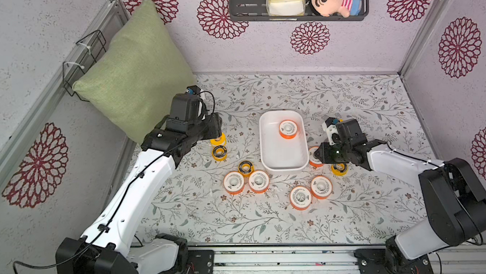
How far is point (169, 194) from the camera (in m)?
0.887
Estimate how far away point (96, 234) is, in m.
0.408
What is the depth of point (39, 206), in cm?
67.6
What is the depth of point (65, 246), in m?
0.391
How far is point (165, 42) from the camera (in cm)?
93.1
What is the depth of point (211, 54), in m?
1.205
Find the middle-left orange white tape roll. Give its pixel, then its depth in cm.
(233, 182), 90.4 cm
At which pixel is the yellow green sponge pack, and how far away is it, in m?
(280, 1), 0.916 m
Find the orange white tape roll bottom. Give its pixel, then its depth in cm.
(301, 197), 87.8 cm
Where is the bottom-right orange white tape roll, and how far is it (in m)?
(321, 186), 0.898 m
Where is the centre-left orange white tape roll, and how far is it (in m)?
(259, 181), 0.905 m
